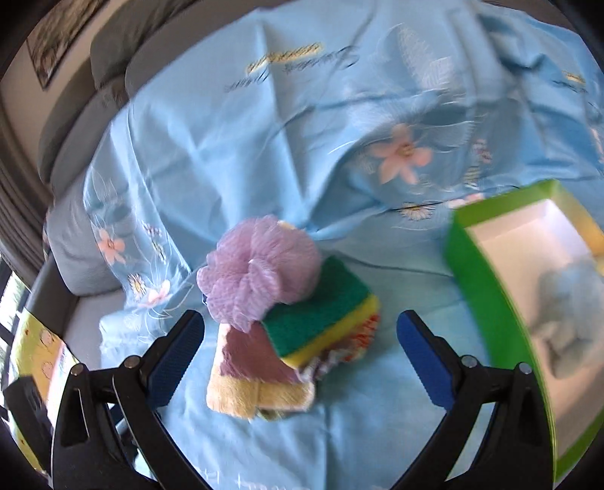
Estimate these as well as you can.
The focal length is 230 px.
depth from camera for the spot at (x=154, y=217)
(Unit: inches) Approx. 14.2 inches.
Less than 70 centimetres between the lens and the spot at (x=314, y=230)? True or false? True.
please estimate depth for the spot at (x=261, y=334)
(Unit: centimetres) Approx. 21.8 centimetres.
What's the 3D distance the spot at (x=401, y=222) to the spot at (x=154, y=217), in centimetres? Approx. 41.2 centimetres.
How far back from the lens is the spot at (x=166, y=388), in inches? Approx. 2.5 inches.
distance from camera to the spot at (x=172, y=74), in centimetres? Approx. 24.3 centimetres.
